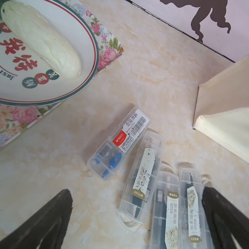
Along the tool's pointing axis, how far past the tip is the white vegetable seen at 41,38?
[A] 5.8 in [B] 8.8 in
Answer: [A] 5.8 in
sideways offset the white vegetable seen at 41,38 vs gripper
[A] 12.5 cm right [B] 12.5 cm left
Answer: [B] 12.5 cm left
